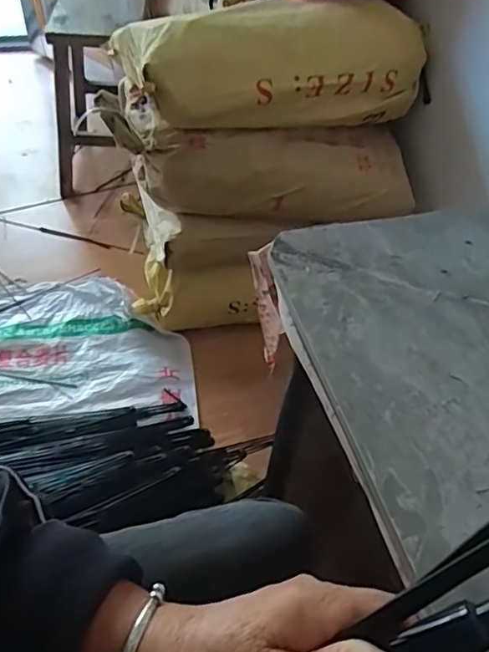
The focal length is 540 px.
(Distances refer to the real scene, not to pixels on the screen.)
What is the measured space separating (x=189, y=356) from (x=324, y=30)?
802 mm

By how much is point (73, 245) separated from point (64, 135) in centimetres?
33.2

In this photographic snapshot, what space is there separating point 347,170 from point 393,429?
0.978 metres

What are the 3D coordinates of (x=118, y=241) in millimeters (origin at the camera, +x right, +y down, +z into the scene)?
(-405, -271, 1747)

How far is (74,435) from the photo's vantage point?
1171mm

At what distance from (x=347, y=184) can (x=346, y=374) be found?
3.086ft

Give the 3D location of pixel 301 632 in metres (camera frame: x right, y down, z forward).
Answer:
(0.023, 0.125, 0.225)

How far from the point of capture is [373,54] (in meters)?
1.113

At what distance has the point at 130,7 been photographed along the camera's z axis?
1.748 m

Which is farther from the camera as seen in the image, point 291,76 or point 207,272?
point 207,272

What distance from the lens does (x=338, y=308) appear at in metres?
0.444

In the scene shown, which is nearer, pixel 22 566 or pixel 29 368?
pixel 22 566

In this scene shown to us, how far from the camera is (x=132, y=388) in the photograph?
1315mm

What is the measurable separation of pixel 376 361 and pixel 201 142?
2.659 feet

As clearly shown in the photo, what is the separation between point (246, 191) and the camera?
3.916ft

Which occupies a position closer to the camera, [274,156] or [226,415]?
[274,156]

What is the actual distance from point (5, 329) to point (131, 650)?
1.302 metres

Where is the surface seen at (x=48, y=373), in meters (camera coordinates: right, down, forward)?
(-0.477, 0.115, 1.337)

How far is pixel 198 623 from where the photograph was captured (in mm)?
238

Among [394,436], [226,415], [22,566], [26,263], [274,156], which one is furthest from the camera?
[26,263]

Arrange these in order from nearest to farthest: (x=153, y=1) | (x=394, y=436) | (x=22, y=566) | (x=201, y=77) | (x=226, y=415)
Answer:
(x=22, y=566)
(x=394, y=436)
(x=201, y=77)
(x=226, y=415)
(x=153, y=1)

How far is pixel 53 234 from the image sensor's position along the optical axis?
1.706m

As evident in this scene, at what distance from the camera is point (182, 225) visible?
122.7 cm
